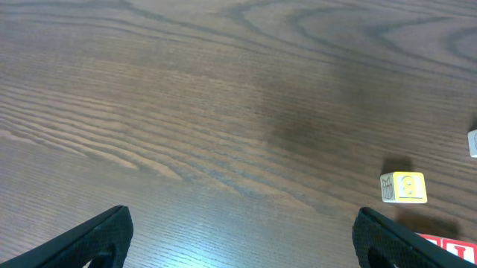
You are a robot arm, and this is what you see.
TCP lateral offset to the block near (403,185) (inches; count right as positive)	6.5
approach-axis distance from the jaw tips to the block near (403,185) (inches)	4.9
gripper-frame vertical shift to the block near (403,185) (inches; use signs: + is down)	3.2
